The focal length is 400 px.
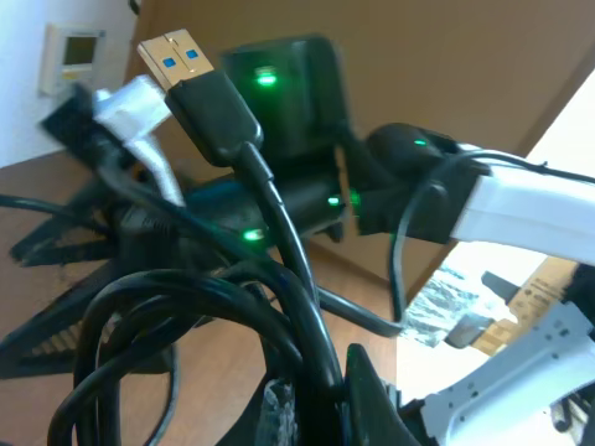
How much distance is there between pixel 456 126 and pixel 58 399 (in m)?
0.804

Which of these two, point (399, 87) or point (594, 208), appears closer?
point (594, 208)

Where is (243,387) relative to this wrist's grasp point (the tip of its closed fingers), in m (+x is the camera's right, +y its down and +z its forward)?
(-0.082, 0.198, 0.479)

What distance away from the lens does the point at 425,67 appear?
0.793 meters

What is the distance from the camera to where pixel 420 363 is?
2.193 m

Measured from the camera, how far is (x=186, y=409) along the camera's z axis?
51.5 cm

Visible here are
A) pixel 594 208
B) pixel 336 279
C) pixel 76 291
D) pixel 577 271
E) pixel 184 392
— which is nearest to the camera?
pixel 76 291

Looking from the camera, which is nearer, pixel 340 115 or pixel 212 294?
pixel 212 294

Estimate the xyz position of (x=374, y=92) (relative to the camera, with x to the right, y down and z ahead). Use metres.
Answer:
(0.164, -0.275, 0.836)

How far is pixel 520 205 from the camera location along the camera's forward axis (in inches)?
10.25

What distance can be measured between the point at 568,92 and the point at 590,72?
0.162 ft

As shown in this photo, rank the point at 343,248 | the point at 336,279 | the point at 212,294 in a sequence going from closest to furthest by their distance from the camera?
the point at 212,294 → the point at 336,279 → the point at 343,248

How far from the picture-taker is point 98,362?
4.51 inches

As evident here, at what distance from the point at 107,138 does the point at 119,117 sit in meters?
0.012

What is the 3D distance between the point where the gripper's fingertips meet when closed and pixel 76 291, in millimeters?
153

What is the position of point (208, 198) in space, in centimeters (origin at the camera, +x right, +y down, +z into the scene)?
(-5.2, -1.5, 24.6)

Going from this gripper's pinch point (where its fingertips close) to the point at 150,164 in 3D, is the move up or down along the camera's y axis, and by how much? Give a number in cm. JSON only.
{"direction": "up", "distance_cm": 6.5}

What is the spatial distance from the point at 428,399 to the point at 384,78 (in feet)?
2.060

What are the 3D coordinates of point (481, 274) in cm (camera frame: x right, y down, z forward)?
(110.5, 30.8, 232.8)

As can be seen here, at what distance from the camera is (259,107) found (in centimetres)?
22.6

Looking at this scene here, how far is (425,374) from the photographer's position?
6.998 ft

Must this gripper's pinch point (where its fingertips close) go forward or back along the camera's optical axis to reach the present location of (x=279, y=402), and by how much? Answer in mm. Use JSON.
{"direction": "back", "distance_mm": 28}

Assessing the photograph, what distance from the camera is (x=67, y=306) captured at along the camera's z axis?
195mm

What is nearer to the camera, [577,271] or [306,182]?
[306,182]

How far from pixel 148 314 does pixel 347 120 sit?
17.3cm

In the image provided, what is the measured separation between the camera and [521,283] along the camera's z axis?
245.0 centimetres

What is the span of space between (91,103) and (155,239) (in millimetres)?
71
